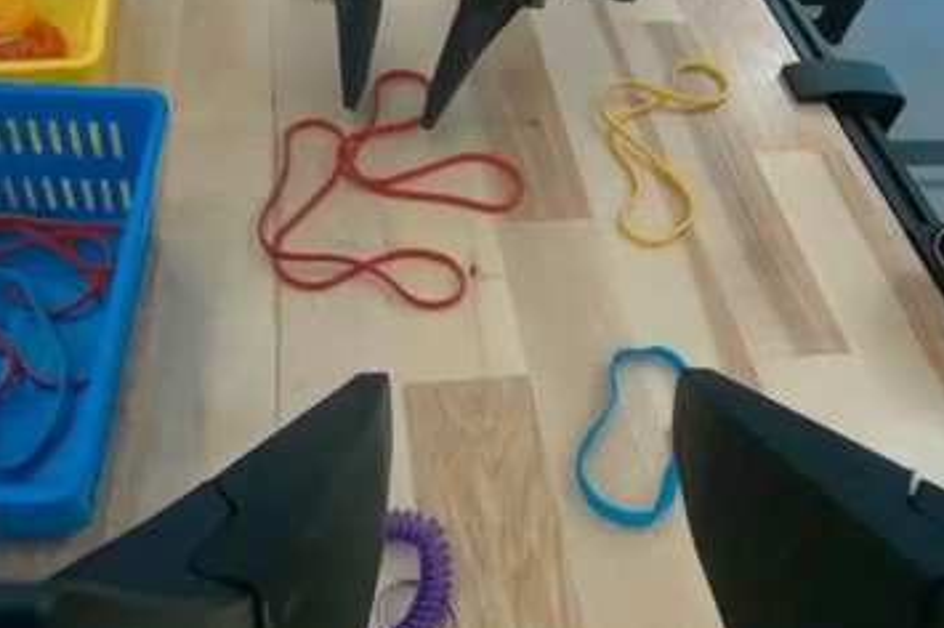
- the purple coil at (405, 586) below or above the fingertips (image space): Below.
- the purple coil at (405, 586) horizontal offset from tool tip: 2.9 centimeters to the left.
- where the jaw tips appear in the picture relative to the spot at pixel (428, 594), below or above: Above.
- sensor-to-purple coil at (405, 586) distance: 26.0 centimeters.
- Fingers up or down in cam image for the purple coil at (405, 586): Down.
